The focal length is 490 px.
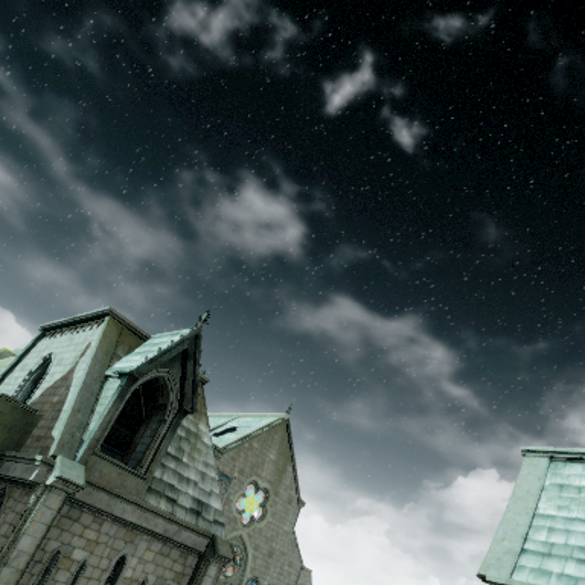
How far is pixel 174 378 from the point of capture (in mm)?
18280

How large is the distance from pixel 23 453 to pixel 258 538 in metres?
28.6

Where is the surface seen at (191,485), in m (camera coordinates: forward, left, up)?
(18.46, 3.87, -7.58)

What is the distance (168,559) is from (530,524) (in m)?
12.4

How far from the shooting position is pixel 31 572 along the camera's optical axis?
13874 mm

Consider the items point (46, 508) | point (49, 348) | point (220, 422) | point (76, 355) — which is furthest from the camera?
point (220, 422)

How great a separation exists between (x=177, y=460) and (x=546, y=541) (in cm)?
1316

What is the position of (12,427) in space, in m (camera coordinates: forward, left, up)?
(17.45, 9.61, -4.86)

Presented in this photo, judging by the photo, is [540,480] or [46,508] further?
[46,508]

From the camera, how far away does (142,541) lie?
16300mm

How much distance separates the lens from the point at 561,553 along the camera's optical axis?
1050 cm

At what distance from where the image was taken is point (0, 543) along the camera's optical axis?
13550 mm

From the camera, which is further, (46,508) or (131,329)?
(131,329)

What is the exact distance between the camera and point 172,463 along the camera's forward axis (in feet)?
60.1

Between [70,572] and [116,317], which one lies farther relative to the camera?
[116,317]

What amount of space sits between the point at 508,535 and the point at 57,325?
1983 centimetres

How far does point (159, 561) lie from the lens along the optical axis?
16.6 meters

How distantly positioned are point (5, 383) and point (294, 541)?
29.4 m

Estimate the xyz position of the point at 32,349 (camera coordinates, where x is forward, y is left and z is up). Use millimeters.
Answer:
(23392, 11743, -2878)

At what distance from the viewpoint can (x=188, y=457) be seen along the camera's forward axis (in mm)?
19082

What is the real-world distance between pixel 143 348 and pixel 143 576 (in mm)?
8160

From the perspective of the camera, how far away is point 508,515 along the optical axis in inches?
479

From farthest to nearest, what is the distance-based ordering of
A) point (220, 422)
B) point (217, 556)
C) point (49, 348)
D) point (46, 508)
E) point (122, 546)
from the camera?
point (220, 422)
point (49, 348)
point (217, 556)
point (122, 546)
point (46, 508)
